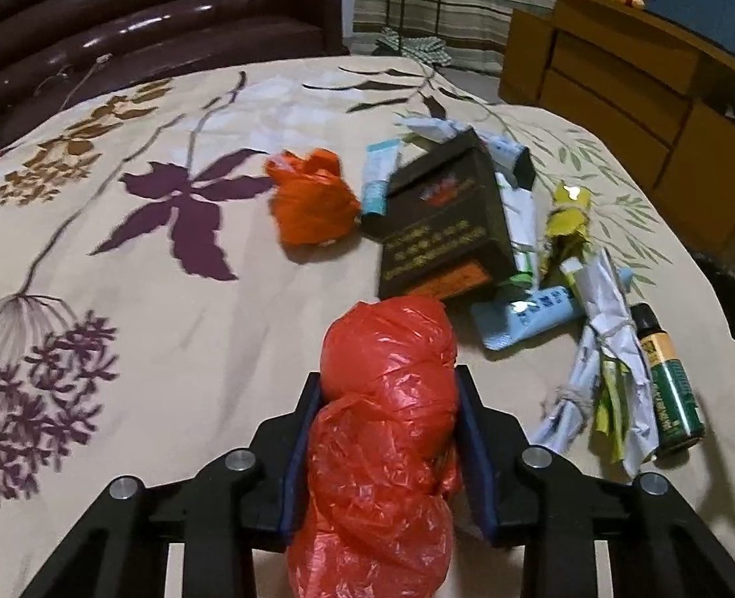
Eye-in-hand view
(1) Ranking the crumpled red plastic bag at 381,460 and the spot at pixel 466,236 by distance from the camera, which comes out farther?
Solution: the spot at pixel 466,236
(2) Estimate the camera's range to the dark box at 447,230. (Unit: inches) No need to be exact.
Solution: It's 6 in away.
(3) Guess how far the dark brown sofa at 146,21 is from the lens. (Unit: inches) No need to be exact.
Solution: Depth: 53 in.
(4) Tell me: the green spray can at 666,381 or the floral-clothed table at 120,302, which is nearer the camera?
Solution: The closer one is the green spray can.
(5) Depth of the orange bag at 309,198 from the viewer, in inches? No need to be exact.
Solution: Close to 7 in.
